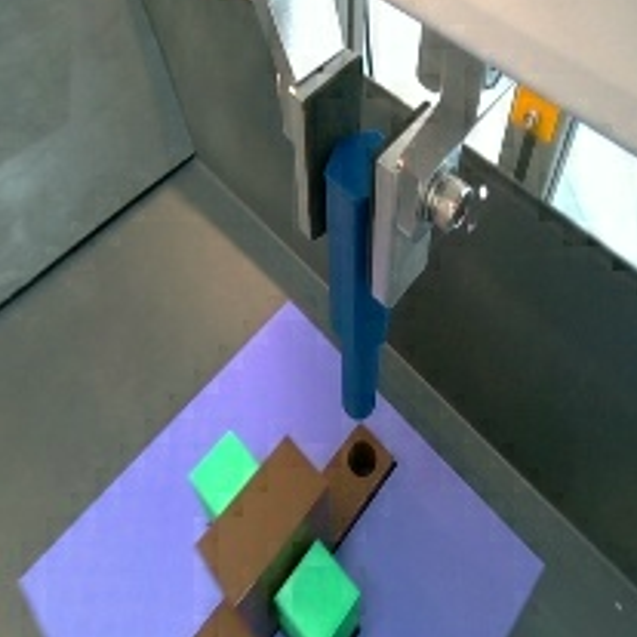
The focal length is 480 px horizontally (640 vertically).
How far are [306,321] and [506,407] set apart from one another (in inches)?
6.34

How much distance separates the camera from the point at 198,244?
490mm

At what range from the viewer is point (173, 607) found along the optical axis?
0.281m

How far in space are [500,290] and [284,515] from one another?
19.9 cm

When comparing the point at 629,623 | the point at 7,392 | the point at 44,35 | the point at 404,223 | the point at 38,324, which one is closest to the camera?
the point at 404,223

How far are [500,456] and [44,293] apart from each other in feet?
1.408

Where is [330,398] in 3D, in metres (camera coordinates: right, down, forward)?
(0.009, 0.043, 0.343)

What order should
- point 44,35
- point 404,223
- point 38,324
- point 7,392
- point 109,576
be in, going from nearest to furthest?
point 404,223
point 109,576
point 7,392
point 38,324
point 44,35

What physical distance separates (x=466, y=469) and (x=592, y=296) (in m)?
0.139

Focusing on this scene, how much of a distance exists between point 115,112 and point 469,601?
1.571ft

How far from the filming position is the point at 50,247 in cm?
47.8

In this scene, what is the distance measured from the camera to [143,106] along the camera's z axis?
52.5 centimetres

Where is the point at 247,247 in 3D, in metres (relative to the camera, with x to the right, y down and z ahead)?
(-0.070, -0.053, 0.485)

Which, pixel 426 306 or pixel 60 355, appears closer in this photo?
pixel 426 306

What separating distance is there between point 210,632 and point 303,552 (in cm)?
6.9

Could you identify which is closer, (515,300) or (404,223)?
(404,223)

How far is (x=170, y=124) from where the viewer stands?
1.761 ft

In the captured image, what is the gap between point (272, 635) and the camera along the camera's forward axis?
26.7 cm

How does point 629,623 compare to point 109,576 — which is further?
point 629,623

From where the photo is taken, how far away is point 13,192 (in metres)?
0.466

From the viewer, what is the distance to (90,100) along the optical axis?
502mm

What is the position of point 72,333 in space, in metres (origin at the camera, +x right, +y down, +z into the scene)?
(-0.225, 0.011, 0.443)

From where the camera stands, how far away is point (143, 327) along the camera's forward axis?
444mm
